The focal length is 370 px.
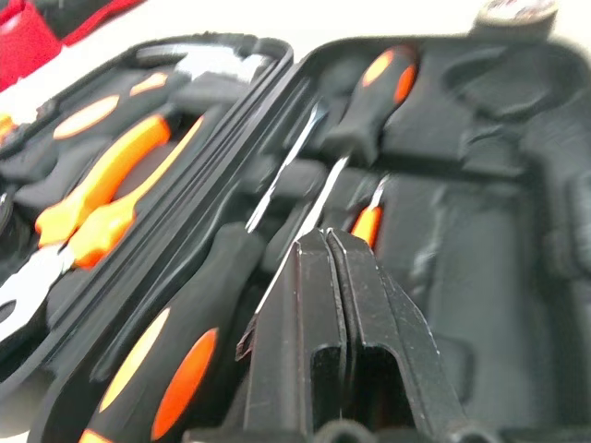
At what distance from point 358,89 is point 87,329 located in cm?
15.6

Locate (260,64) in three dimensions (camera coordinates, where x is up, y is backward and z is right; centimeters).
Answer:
(9.5, -21.6, -2.0)

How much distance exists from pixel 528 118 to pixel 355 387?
0.506 feet

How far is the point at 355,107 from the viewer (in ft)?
0.57

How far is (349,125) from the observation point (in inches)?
6.37

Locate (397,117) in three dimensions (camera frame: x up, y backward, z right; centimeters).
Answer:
(4.7, -16.3, 4.6)

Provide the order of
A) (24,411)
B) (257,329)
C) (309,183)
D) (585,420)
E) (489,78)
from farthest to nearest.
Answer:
(489,78), (309,183), (24,411), (585,420), (257,329)

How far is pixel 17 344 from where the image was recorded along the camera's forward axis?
0.12 metres

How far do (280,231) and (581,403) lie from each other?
97 mm

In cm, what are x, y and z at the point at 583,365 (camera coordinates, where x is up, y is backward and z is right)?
(-3.6, -9.0, 7.2)

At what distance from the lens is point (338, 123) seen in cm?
17.9

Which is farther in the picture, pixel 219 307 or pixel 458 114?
pixel 458 114

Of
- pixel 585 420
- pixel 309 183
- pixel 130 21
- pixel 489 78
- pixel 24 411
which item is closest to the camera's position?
pixel 585 420

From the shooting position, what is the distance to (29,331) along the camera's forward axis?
4.83 inches

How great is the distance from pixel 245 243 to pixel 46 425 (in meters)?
0.07

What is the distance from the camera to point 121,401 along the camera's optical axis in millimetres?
95

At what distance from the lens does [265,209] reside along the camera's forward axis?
0.473 ft

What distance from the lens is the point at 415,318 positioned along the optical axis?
65mm

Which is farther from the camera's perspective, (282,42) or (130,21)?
(130,21)

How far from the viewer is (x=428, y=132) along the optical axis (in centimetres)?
15.6

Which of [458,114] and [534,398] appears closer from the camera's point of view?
[534,398]

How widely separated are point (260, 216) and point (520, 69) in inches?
5.99
